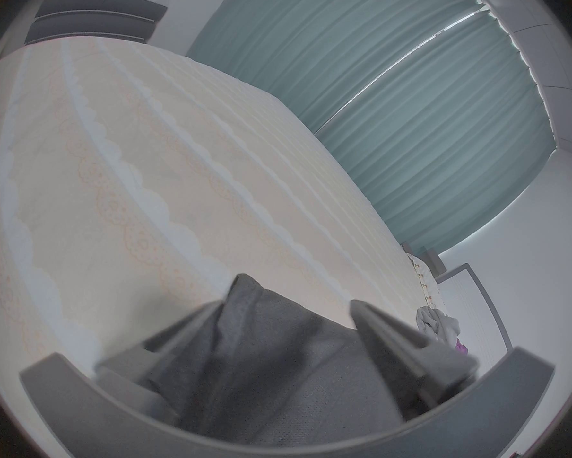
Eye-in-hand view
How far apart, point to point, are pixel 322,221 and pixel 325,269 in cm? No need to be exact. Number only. 9
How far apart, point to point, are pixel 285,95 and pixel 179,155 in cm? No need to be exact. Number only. 145
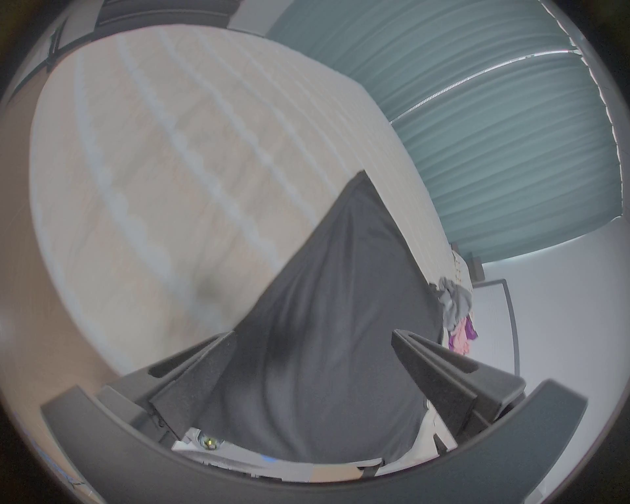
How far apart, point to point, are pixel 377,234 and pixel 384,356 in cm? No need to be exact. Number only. 21
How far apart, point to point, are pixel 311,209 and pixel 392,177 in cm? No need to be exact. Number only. 42
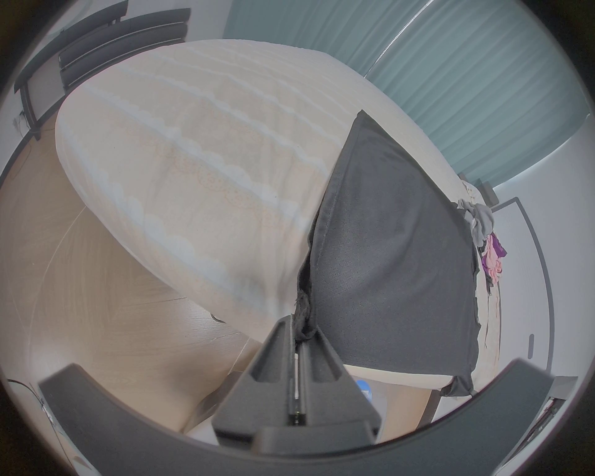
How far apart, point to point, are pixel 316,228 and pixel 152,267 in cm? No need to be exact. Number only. 15
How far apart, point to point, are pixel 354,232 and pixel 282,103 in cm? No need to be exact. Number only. 22
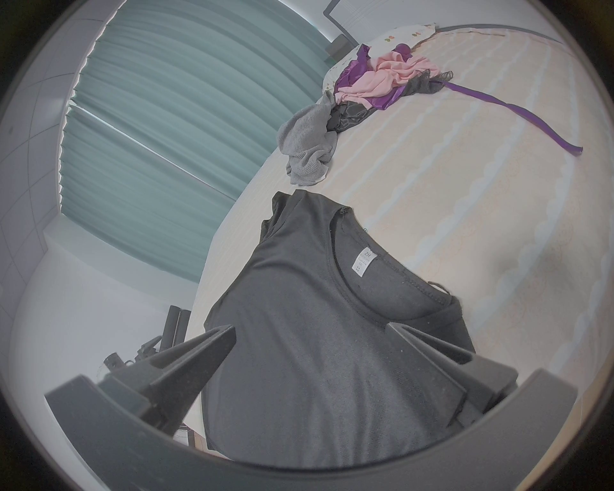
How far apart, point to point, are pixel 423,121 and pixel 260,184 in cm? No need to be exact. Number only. 78
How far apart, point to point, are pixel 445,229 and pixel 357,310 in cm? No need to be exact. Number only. 12
